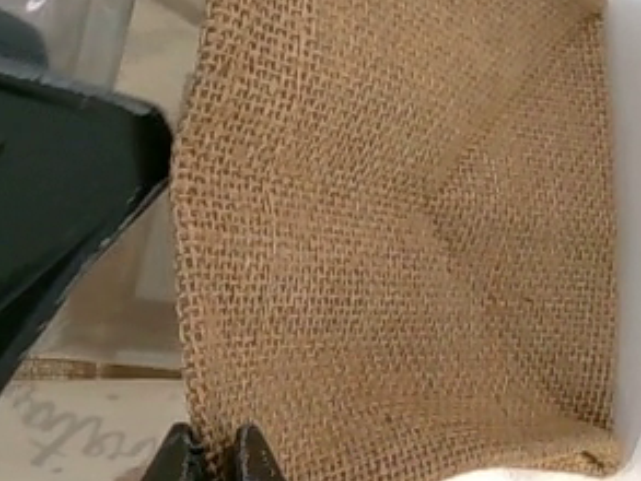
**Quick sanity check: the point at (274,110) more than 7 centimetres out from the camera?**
yes

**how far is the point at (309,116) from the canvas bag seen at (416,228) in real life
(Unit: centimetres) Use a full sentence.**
The Euclidean distance from the canvas bag seen at (416,228) to the point at (309,116) measures 4.8 centimetres.

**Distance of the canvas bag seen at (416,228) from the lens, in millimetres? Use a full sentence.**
Relative to the camera, the canvas bag seen at (416,228) sits at a depth of 206 millimetres.

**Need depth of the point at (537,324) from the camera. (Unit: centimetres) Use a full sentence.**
Relative to the camera, the point at (537,324) sits at a depth of 23.3 centimetres.

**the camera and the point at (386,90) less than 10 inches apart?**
yes

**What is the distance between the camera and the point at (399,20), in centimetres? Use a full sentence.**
The camera is separated from the point at (399,20) by 19.0 centimetres.

